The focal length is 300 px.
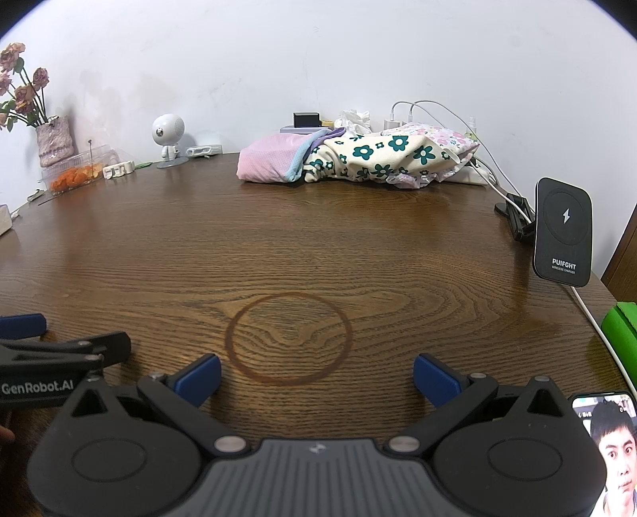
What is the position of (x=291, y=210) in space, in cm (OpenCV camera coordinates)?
(-3.4, -9.0, 33.6)

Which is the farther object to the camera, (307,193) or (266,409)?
(307,193)

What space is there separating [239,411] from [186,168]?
0.595m

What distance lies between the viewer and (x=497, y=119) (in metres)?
0.534

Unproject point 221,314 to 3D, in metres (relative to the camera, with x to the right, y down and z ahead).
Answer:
(-0.067, 0.018, 0.194)

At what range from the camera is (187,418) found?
0.211 ft

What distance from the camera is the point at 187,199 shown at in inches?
15.33

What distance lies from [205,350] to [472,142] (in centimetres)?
47.7

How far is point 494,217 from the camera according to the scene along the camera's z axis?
34.7cm

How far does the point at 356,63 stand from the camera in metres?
0.519

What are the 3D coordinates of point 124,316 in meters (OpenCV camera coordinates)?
(-0.148, 0.021, 0.189)

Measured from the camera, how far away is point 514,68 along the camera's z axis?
43.8 cm

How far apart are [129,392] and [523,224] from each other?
0.393 metres

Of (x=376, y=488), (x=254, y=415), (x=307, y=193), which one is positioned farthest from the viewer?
(x=307, y=193)

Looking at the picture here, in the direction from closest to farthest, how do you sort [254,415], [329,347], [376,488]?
[376,488] < [254,415] < [329,347]

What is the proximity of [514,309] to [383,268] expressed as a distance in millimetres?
115

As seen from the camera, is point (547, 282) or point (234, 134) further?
point (234, 134)

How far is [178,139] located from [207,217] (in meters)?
0.430

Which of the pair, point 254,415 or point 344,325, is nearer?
point 254,415

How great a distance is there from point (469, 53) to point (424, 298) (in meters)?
0.648

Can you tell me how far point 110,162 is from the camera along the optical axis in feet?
2.217

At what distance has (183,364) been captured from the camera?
15.8 centimetres

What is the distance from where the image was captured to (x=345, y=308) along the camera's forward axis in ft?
0.655
